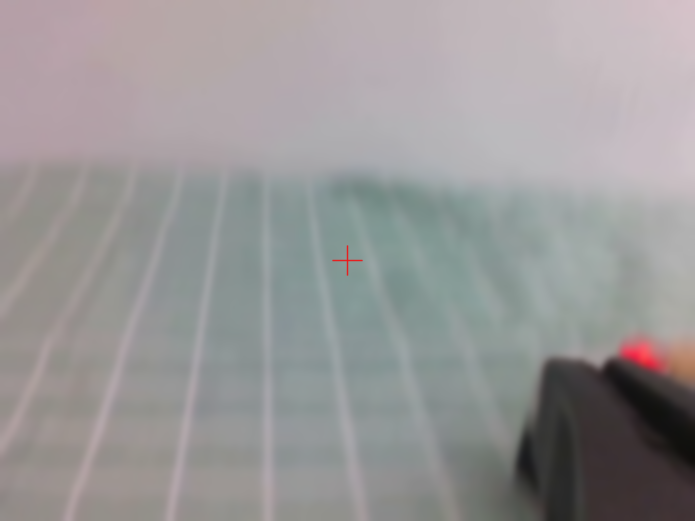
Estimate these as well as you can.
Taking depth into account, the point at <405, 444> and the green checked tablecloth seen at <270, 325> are 6.4 inches apart.
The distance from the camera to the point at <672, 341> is 21.6 inches.
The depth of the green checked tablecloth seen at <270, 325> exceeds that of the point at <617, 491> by 17.7 inches.
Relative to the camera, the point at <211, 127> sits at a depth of 28.4 inches.
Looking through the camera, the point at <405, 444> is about 16.2 inches away.
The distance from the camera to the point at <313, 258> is 25.2 inches.
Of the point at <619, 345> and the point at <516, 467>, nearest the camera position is the point at <516, 467>.
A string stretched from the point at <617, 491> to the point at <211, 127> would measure 27.3 inches.
